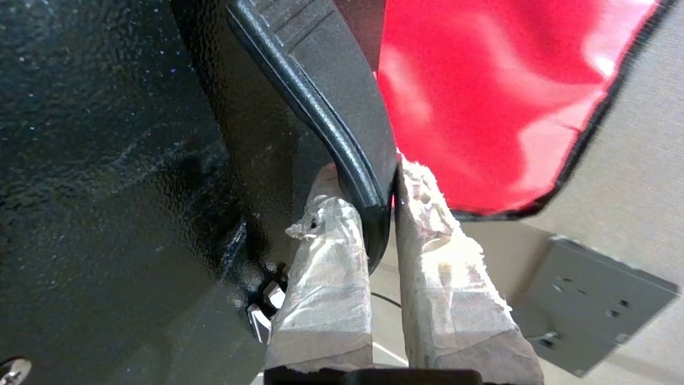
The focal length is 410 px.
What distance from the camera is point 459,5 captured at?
0.208m

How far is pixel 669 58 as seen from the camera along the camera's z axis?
8.34 inches

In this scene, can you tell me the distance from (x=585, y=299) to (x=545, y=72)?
21.4 centimetres

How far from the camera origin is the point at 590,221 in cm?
29.8

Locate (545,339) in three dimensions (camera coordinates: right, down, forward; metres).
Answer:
(0.201, 0.145, 0.400)

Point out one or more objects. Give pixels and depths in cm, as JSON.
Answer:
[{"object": "red lid", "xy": [493, 81], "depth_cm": 23.5}]

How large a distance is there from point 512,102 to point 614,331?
246 millimetres

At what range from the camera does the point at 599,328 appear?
357 mm

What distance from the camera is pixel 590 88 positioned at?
0.229 meters

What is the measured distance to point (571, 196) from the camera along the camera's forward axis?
294mm

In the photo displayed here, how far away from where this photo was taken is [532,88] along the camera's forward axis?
235mm

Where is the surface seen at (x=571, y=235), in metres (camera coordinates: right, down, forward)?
(0.178, 0.034, 0.315)

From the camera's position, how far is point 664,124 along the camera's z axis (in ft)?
0.763

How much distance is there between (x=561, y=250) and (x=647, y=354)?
136 millimetres

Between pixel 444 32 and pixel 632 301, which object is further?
pixel 632 301

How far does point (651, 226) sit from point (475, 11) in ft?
0.642

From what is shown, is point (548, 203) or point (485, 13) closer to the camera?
point (485, 13)
